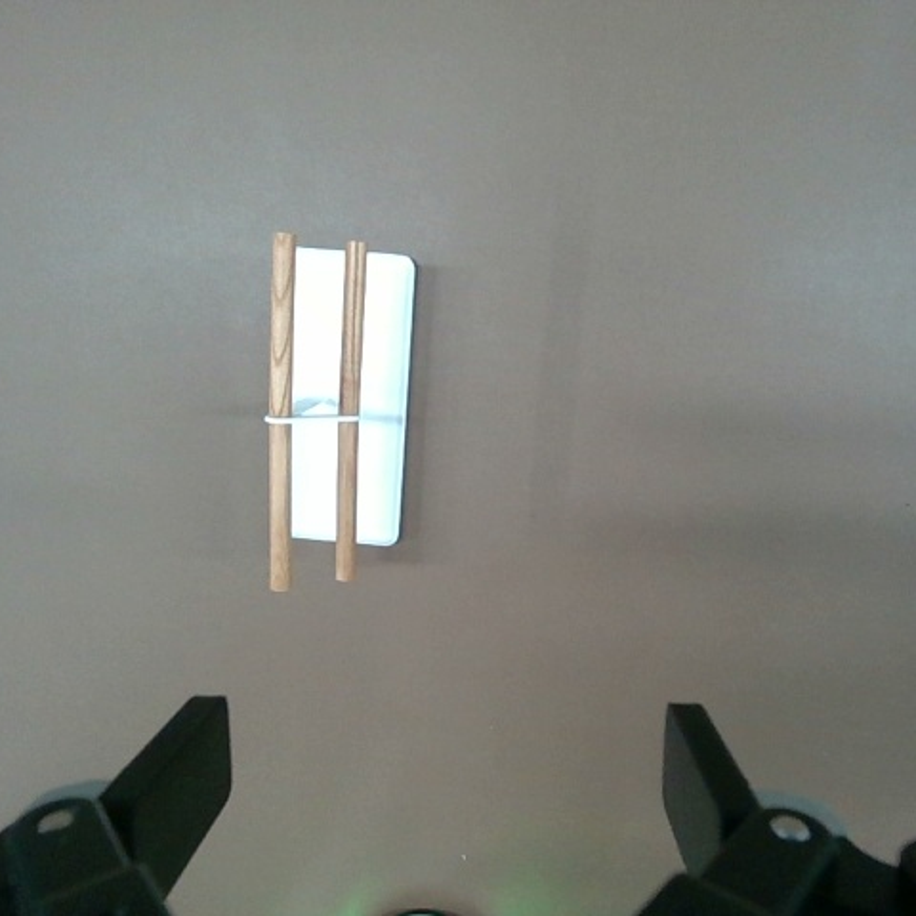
(1) Does the hand's line of travel pass the rack seen at (344, 411) at a distance of 5.1 cm or less? Return a boolean.
Solution: False
(2) Along the approach direction, how far is the rack seen at (344, 411) past the fingertips in centimeters? A rough figure will do.
Solution: 36 cm
